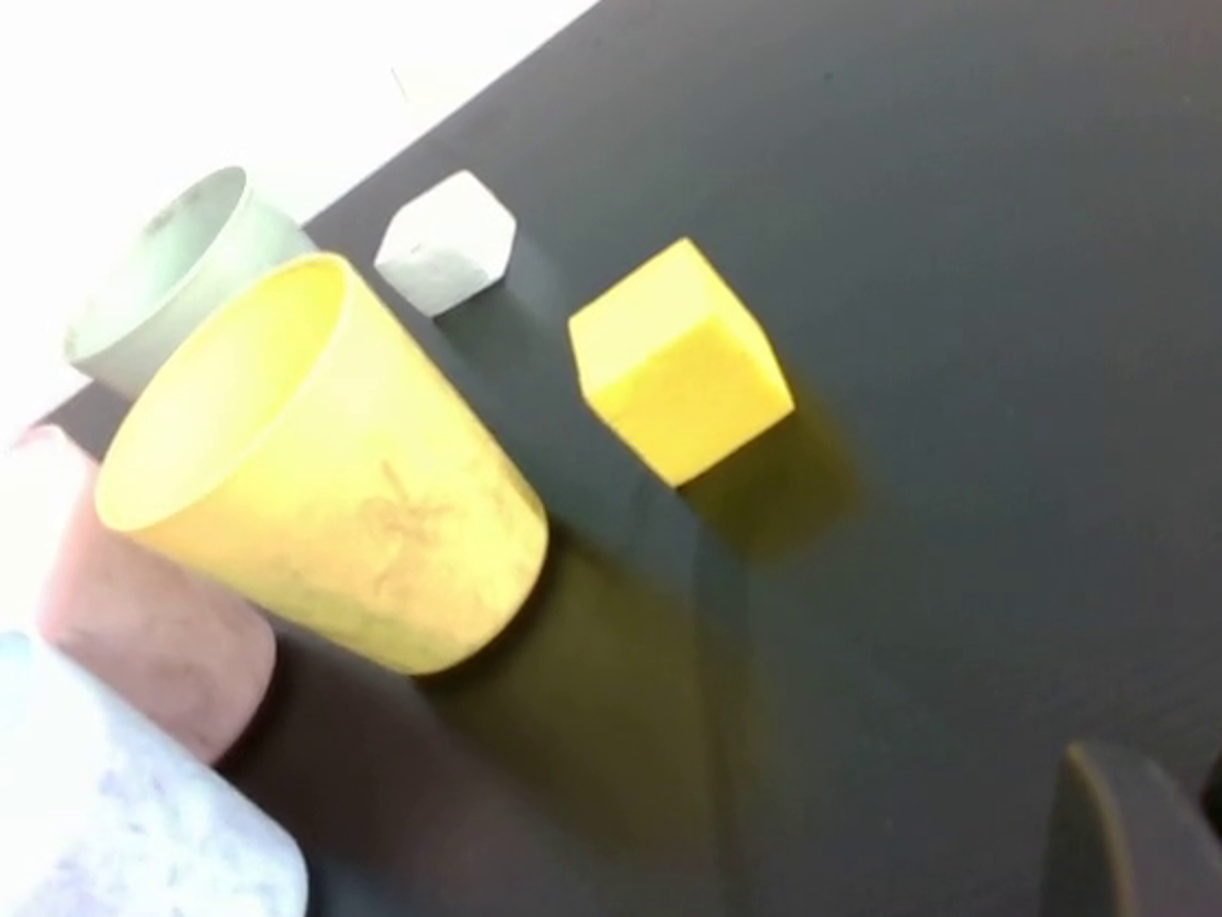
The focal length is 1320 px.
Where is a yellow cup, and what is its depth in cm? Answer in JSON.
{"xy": [302, 460], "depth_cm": 27.4}
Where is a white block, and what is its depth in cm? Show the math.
Pixel: (449, 240)
Edges: (400, 294), (496, 198)
Span in pixels = sqrt((496 - 400)^2 + (294 - 198)^2) = 136 px
Physical span ≈ 4.8 cm
Distance from the camera = focal length * physical span / span in pixels = 1320 * 4.8 / 136 = 46.6 cm
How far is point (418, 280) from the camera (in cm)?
45.8
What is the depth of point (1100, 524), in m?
0.240
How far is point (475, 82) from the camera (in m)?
0.584
